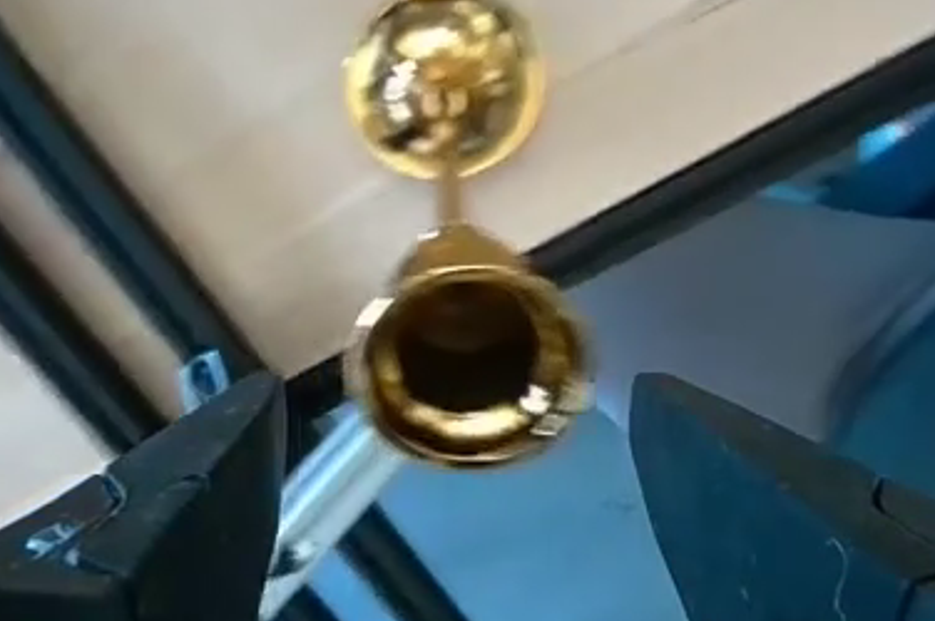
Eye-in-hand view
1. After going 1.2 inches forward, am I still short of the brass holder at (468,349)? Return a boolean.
False
